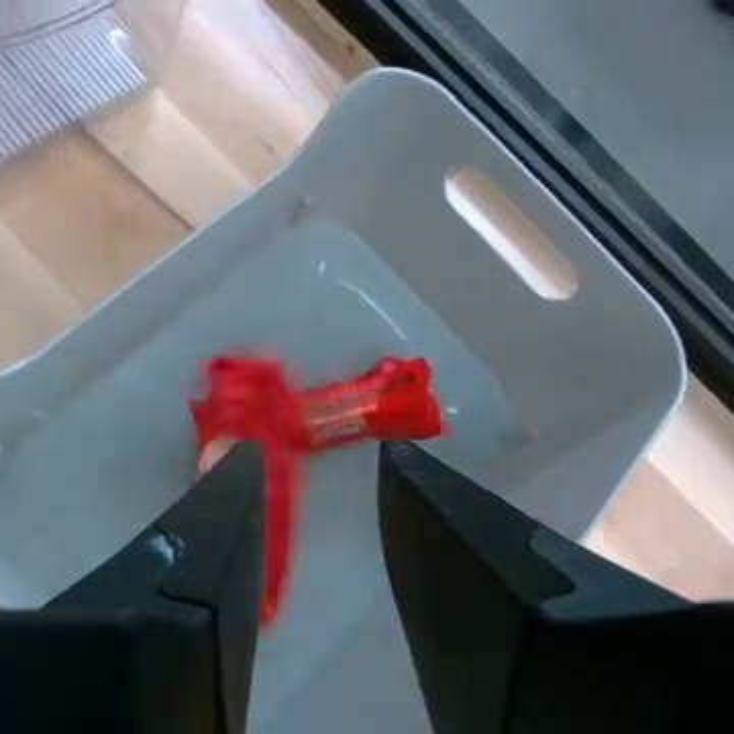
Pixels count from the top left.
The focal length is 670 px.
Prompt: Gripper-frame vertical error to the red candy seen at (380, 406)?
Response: Down: 3.9 cm

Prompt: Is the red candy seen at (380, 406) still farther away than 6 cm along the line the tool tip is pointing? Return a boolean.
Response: True

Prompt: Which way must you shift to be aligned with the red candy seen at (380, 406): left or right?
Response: right

